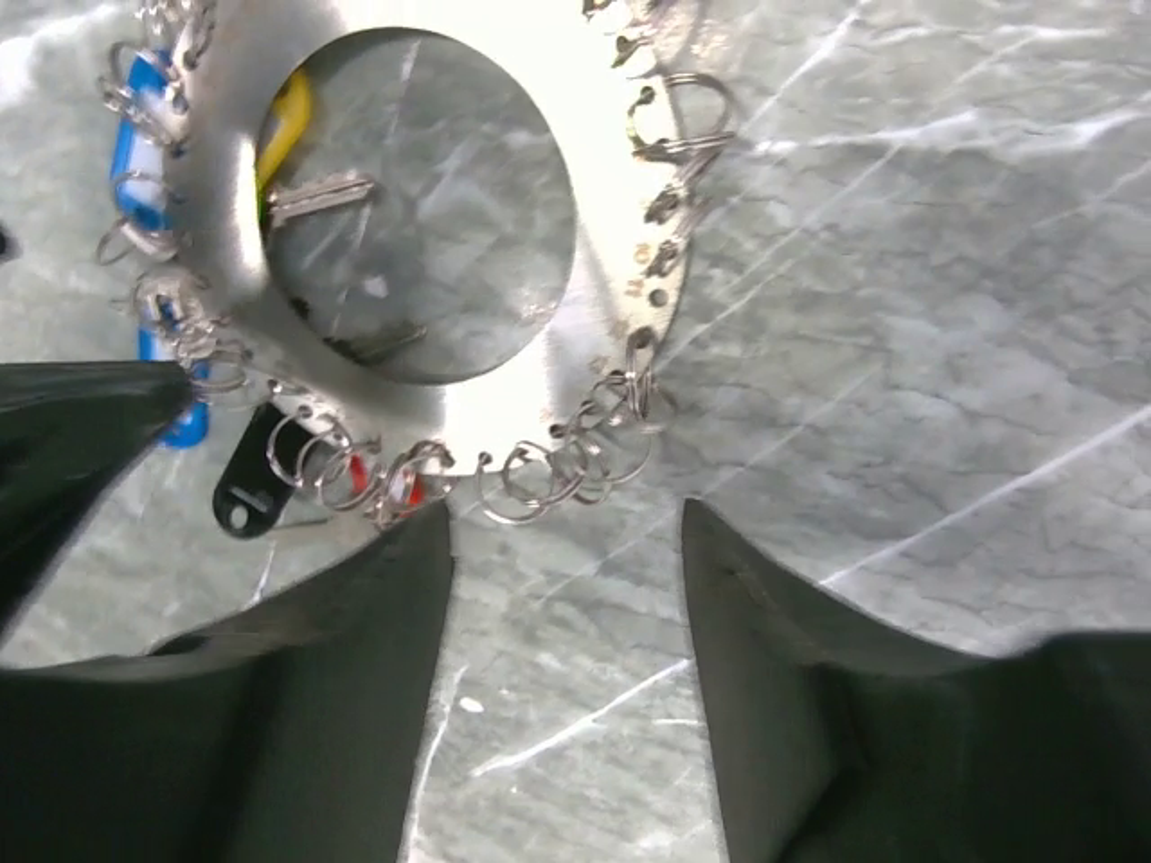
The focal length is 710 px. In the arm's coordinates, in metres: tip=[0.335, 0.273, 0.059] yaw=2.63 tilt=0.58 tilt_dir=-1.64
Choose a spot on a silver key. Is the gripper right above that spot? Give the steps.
Silver key: pixel (349, 187)
Going straight down, the gripper lands at: (616, 440)
Gap right in the picture ~ -0.072 m
Gap up in the picture ~ 0.064 m
Picture right, in the arm's axes = (cos(yaw), sin(yaw)) = (cos(2.63), sin(2.63)) = (-0.872, 0.490)
Picture up, in the arm's axes = (-sin(yaw), cos(yaw)) = (-0.490, -0.872)
Move = gap right * picture right + gap up * picture up = -0.072 * (-0.872, 0.490) + 0.064 * (-0.490, -0.872) = (0.031, -0.091) m
Target = tip + move = (0.335, 0.273) + (0.031, -0.091) = (0.366, 0.182) m
Length of the move = sqrt(0.031**2 + (-0.091)**2) = 0.096 m
Lined up (within 0.02 m)? 0.096 >= 0.02, so no
